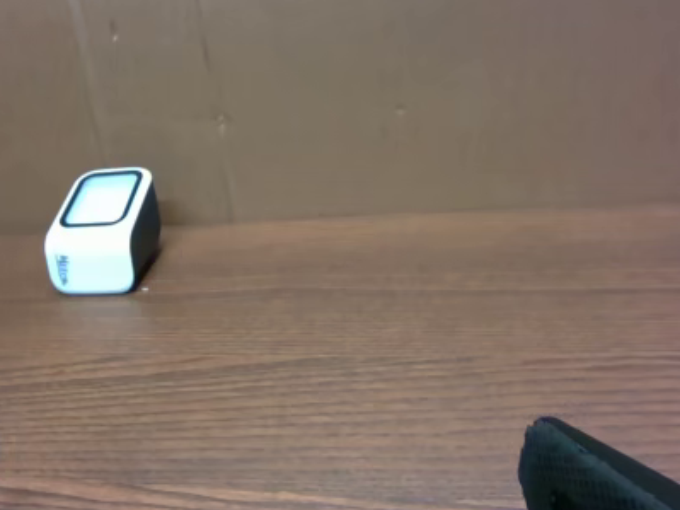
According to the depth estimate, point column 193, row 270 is 544 mm from the camera.
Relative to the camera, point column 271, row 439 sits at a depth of 343 mm.
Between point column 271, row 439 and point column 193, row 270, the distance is 247 mm.
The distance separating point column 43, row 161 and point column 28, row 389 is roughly 343 mm.
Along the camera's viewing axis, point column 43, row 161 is 625 mm out.
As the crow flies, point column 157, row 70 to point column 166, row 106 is 39 mm.
